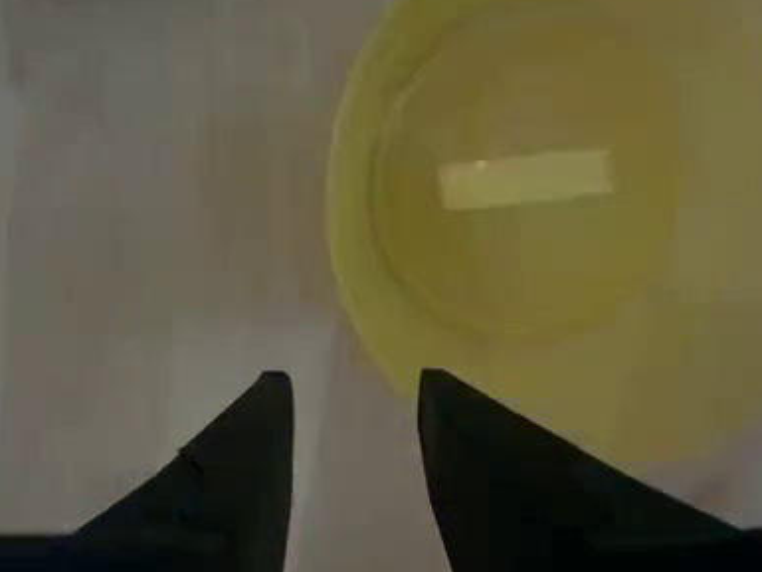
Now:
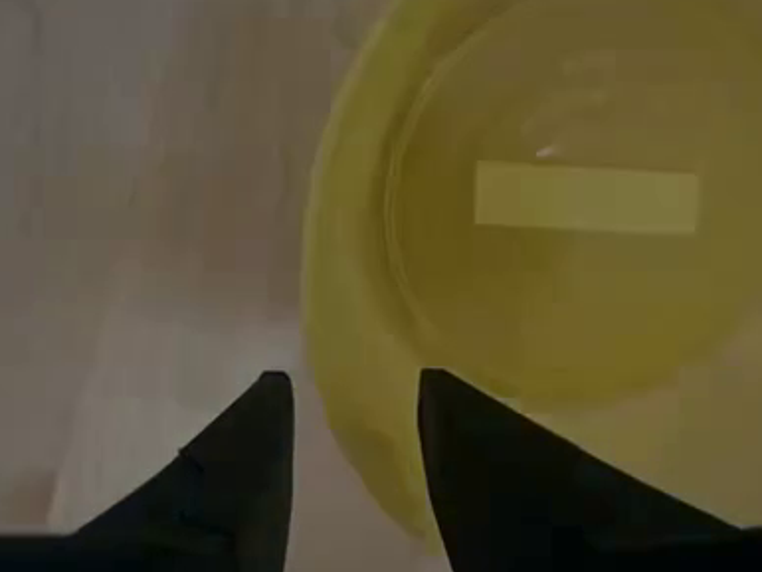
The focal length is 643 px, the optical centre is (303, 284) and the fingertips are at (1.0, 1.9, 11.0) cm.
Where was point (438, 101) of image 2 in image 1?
[399, 127]
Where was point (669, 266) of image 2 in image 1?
[598, 217]
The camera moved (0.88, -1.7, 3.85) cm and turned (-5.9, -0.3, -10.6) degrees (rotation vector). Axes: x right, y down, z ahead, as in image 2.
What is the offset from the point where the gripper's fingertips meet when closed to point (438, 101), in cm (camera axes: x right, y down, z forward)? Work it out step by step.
In image 1: (399, 127)
Lens distortion: small
Corrected for the turn = (399, 127) rotated by (5.9, 0.3, 10.6) degrees = (440, 77)
Disparity in y = 77 - 101 = -24 px
Pixels from centre = 77 - 284 = -207 px
Depth = (focal length * move down - pixels from centre * move ahead) / disparity = (643 * (-1.7) - (-207) * 3.85) / (-24) = (-1093.1 - (-796.95)) / (-24) = -296.15 / (-24) = 12.3 cm
Right of the camera = (x - centre x) * depth / focal length = (438 - 303) * 12.3 / 643 = 2.6 cm
Down from the camera = (y - centre y) * depth / focal length = (101 - 284) * 12.3 / 643 = -3.5 cm
Offset = (right, down, depth) - fingertips = (2.6, -3.5, 12.3) - (1.0, 1.9, 11.0) = (1.6, -5.4, 1.3) cm
Between the fingers? no
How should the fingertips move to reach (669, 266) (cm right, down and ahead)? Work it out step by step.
In image 1: (598, 217)
Lens distortion: small
Corrected for the turn = (598, 217) rotated by (5.9, 0.3, 10.6) degrees = (619, 206)
Disparity in y = 206 - 266 = -60 px
Pixels from centre = 206 - 284 = -78 px
Depth = (focal length * move down - pixels from centre * move ahead) / disparity = (643 * (-1.7) - (-78) * 3.85) / (-60) = (-1093.1 - (-300.3)) / (-60) = -792.8 / (-60) = 13.2 cm
Right of the camera = (x - centre x) * depth / focal length = (669 - 303) * 13.2 / 643 = 7.5 cm
Down from the camera = (y - centre y) * depth / focal length = (266 - 284) * 13.2 / 643 = -0.4 cm
Offset = (right, down, depth) - fingertips = (7.5, -0.4, 13.2) - (1.0, 1.9, 11.0) = (6.5, -2.3, 2.2) cm
Between the fingers? no
